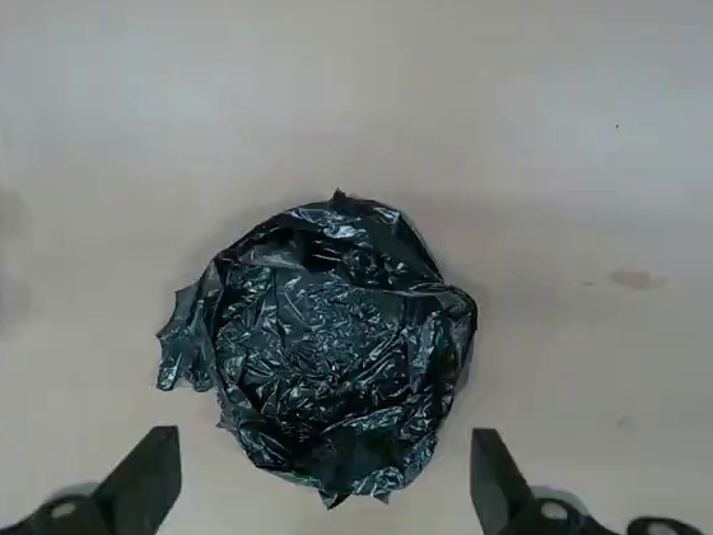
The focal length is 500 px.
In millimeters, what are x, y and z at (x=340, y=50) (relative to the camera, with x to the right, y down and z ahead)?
(-18, -241, 551)

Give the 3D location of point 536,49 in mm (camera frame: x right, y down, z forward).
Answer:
(203, -246, 558)

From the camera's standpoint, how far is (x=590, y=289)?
0.63 m

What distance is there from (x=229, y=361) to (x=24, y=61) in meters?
0.41

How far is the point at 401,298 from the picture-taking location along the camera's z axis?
2.009ft

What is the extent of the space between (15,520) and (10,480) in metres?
0.06

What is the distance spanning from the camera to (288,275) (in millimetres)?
599

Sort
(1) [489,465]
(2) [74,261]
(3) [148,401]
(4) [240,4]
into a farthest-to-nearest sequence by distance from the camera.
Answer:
(3) [148,401]
(2) [74,261]
(4) [240,4]
(1) [489,465]

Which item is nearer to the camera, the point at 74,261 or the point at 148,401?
the point at 74,261

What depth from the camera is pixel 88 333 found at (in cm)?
61.9

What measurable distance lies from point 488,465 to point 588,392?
2.061 ft

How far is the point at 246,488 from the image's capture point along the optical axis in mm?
682

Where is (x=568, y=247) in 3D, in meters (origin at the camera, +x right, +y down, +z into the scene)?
(0.264, -0.024, 0.616)

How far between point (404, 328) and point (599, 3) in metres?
0.43

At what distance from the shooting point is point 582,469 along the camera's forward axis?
0.69 m

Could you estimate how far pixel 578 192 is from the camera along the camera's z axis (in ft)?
1.97

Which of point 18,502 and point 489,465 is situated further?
point 18,502

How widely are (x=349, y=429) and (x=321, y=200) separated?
29.2cm

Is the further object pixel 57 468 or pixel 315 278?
pixel 57 468

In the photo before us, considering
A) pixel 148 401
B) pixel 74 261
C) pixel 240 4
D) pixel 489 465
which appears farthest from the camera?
pixel 148 401

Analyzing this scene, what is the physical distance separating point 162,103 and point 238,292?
0.23 metres

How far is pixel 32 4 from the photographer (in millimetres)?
530

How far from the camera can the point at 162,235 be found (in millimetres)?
593
